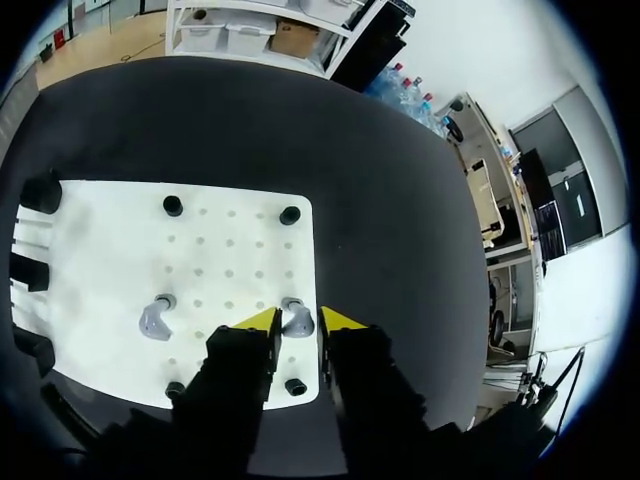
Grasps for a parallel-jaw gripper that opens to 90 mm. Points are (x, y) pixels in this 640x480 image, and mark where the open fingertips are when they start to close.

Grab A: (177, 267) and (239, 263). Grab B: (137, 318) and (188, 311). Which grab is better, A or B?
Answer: B

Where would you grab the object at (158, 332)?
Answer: [[134, 315], [192, 311]]

